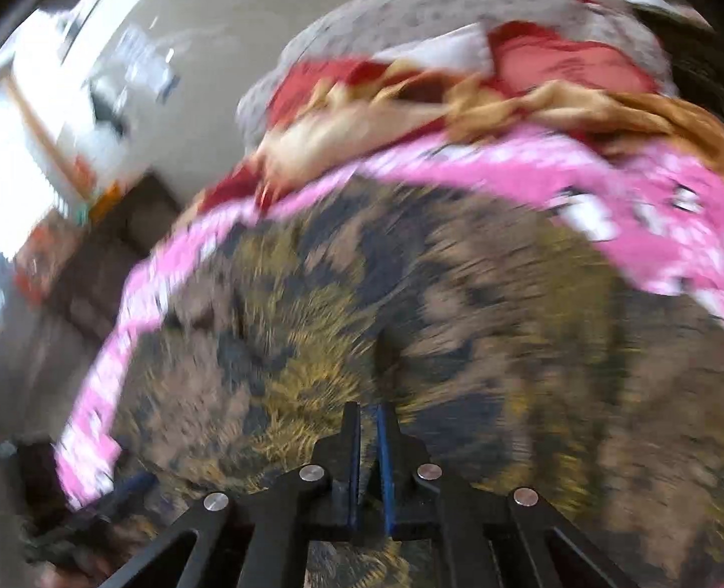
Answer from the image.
Prompt: how far away is the garment at (461,329) from the camera in this shot
a. 10.2 centimetres
b. 14.8 centimetres
c. 21.5 centimetres
d. 31.2 centimetres
Response: b

Prompt: Could you tell me how far apart the spot at (256,463) and the garment at (461,329) really are?
a. 8.7 centimetres
b. 14.7 centimetres
Response: b

Prompt: How far away from the viewer does the spot at (453,187) sit?
a. 30.8 centimetres
b. 19.6 centimetres
Response: b

Prompt: From where the camera sits, does the spot at (360,585) lie nearer than the spot at (234,90)?
a. No
b. Yes
Response: b

Prompt: How far from the camera would you say the spot at (301,201) is?
a. 28.5 centimetres
b. 16.9 centimetres
Response: a

